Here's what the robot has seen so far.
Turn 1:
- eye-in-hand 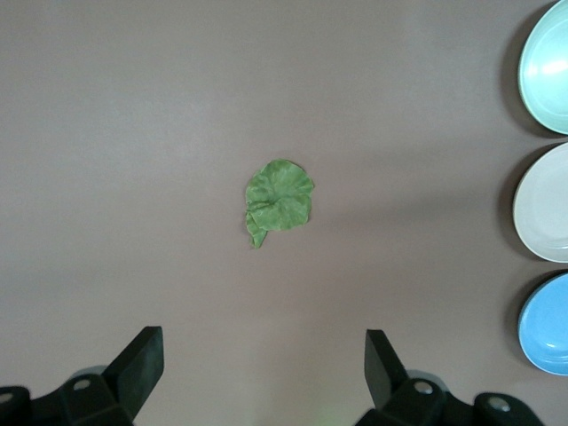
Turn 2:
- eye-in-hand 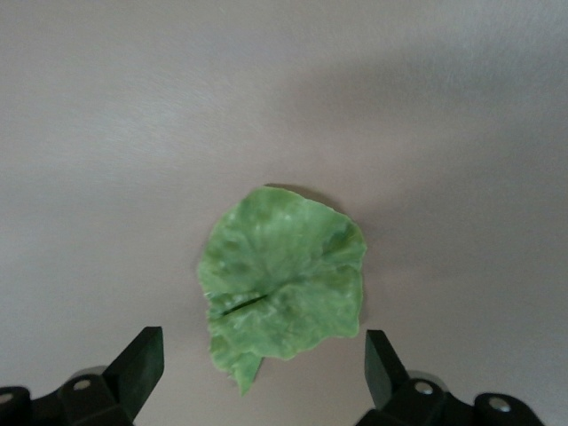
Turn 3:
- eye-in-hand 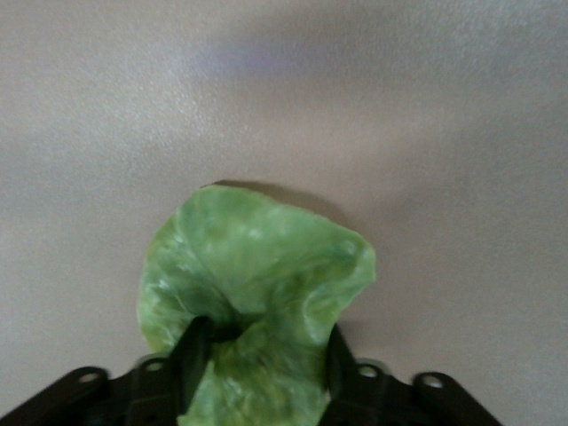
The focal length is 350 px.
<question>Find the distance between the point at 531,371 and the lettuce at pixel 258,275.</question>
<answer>128 millimetres.</answer>
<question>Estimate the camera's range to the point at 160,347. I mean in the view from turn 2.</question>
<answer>150 millimetres.</answer>
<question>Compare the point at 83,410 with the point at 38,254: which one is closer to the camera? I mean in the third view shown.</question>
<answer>The point at 83,410.</answer>
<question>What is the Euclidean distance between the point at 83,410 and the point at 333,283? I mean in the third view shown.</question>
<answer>86 millimetres.</answer>
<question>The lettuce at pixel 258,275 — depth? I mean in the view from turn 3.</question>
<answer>125 millimetres.</answer>
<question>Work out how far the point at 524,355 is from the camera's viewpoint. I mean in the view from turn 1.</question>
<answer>617 millimetres.</answer>
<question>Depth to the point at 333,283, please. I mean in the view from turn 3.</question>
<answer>121 millimetres.</answer>
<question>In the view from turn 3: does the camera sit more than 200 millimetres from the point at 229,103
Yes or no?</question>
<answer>No.</answer>
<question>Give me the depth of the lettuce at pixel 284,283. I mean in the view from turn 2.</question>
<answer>209 millimetres.</answer>
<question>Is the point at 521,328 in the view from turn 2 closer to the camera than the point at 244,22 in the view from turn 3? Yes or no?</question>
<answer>No.</answer>
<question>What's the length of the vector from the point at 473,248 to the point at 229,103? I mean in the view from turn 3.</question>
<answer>104 millimetres.</answer>
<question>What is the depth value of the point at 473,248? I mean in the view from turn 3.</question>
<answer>129 millimetres.</answer>
